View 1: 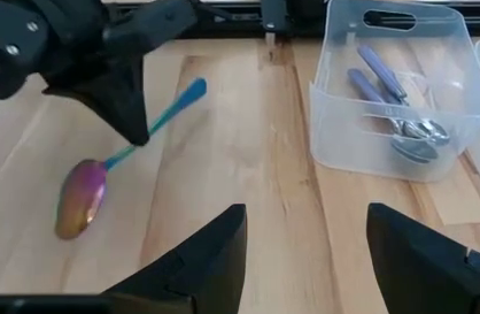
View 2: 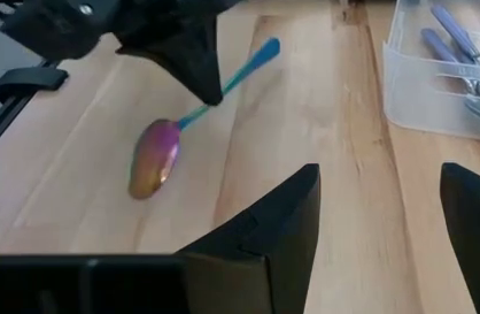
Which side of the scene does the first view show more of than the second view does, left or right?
right
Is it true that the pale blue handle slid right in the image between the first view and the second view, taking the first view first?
yes
